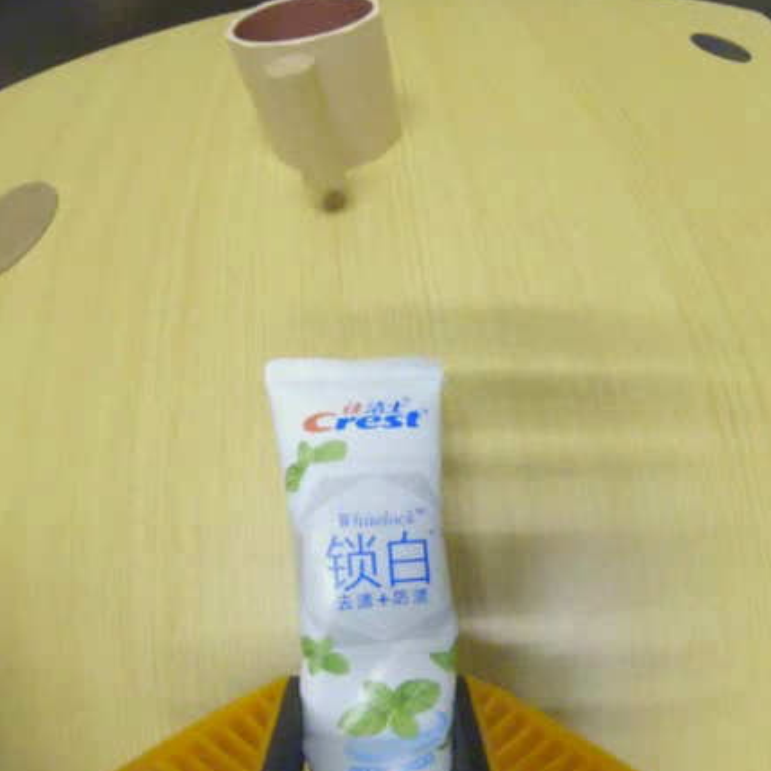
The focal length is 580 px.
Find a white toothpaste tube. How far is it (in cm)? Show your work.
Location: (362, 532)
Opposite edges: (298, 627), (454, 618)
Span in the image = √((454 − 298)² + (627 − 618)²) = 156 px
Real span ≈ 3.3 cm
Depth = focal length × real span / span in the image = 580 × 3.3 / 156 = 12.3 cm
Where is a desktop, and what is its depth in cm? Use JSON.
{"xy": [750, 407], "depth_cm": 22.6}
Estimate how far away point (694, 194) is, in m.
0.27
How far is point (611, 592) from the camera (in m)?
0.21
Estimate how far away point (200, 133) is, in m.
0.33
